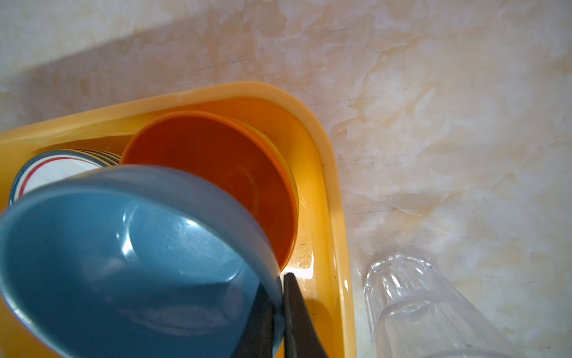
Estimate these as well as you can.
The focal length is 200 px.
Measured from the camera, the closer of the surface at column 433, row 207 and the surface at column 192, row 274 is the surface at column 192, row 274.
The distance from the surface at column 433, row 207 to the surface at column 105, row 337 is 237 mm.
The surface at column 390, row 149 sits 167 mm from the camera.
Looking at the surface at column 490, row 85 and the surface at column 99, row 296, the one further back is the surface at column 490, row 85.
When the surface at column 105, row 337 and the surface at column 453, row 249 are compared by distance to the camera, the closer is the surface at column 105, row 337.
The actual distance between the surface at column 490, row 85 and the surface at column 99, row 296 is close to 279 mm.
